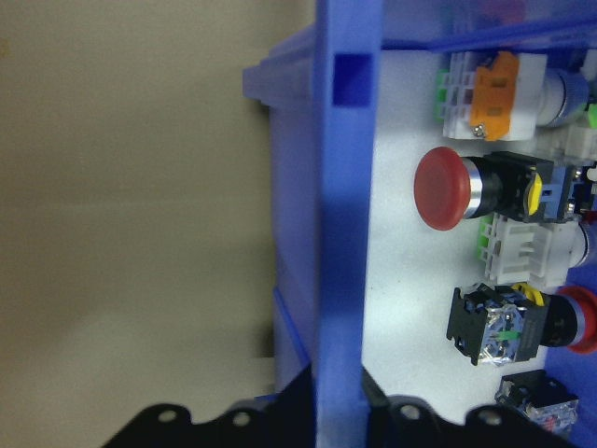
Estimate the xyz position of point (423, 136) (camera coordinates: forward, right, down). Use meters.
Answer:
(0.232, 0.065, -0.047)

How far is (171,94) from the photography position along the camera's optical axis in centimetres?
22.3

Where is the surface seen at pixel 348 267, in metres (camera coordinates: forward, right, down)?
(0.097, 0.010, 0.010)

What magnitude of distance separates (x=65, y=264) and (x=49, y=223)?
0.025 meters

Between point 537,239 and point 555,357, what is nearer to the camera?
point 537,239

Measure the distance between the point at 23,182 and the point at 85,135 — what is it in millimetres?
41

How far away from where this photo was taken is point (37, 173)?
22.5 centimetres

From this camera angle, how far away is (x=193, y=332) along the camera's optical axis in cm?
26.8

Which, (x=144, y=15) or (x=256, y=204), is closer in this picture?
(x=144, y=15)

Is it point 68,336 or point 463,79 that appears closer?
point 463,79

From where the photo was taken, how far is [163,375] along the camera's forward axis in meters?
0.274

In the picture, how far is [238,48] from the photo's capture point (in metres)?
0.221

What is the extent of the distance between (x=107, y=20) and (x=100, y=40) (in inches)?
0.41

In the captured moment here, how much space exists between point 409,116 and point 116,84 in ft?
0.499

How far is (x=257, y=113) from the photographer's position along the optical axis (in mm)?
232

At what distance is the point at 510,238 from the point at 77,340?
25.5cm

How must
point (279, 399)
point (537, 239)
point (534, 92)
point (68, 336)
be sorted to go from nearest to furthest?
1. point (279, 399)
2. point (534, 92)
3. point (537, 239)
4. point (68, 336)

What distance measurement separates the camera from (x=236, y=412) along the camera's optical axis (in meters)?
0.117

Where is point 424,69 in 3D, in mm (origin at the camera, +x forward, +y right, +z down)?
(222, 63, -79)

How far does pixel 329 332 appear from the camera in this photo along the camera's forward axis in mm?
102

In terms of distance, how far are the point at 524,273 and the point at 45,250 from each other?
0.265 meters

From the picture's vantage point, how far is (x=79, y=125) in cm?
22.1

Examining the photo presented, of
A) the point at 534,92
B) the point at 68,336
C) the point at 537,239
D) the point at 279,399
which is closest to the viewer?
the point at 279,399
